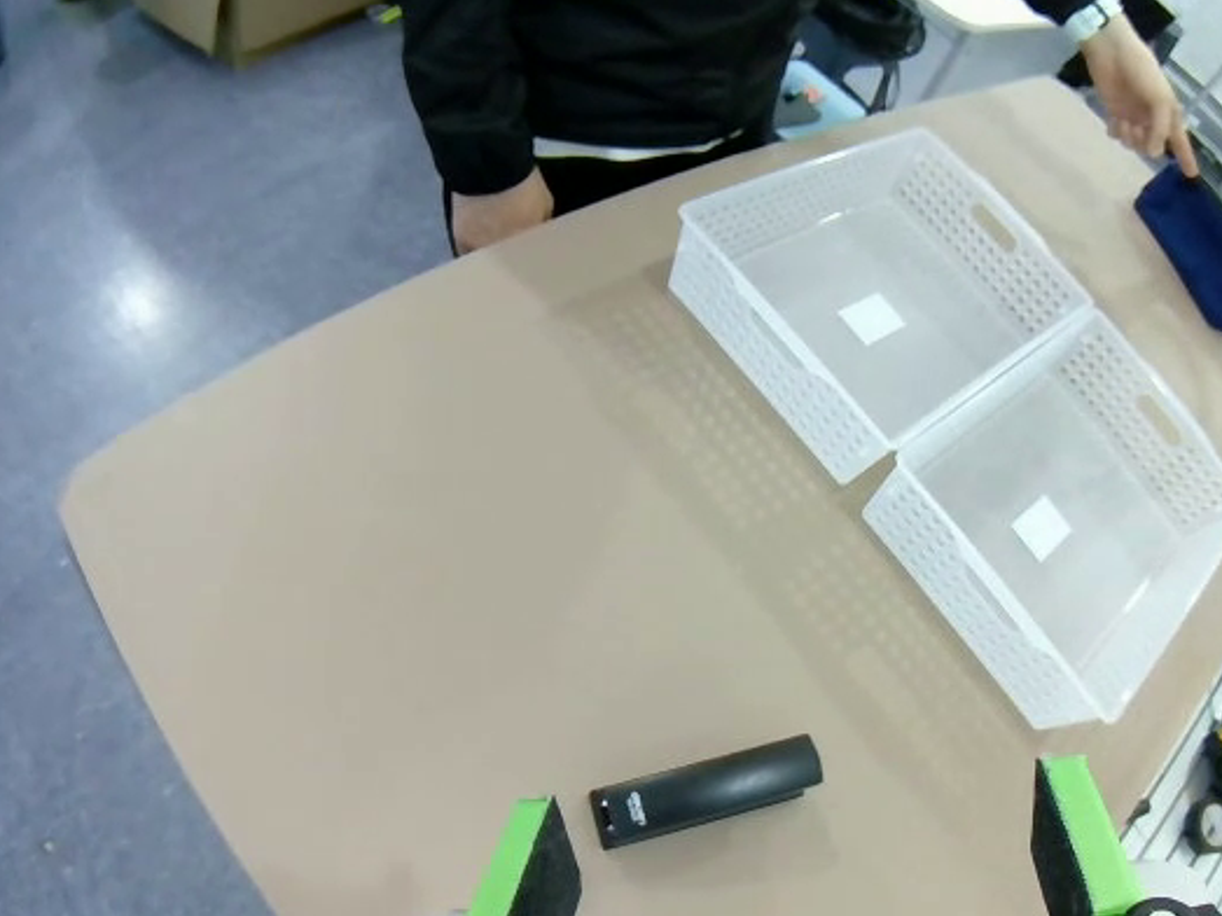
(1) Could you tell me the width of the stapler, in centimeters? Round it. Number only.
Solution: 3
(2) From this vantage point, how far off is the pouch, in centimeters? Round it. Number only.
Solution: 82
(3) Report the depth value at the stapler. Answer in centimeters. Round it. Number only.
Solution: 42
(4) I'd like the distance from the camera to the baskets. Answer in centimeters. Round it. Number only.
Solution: 55
